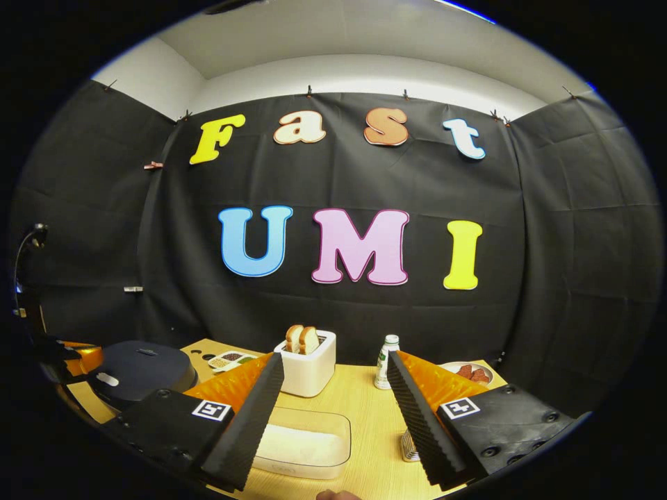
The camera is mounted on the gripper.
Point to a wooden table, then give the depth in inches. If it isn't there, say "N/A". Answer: (361, 409), 17.1 in
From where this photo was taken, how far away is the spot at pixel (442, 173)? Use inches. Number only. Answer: 32.8
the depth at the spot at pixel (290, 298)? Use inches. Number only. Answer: 32.6
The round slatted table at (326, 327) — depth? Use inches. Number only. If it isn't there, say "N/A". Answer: N/A
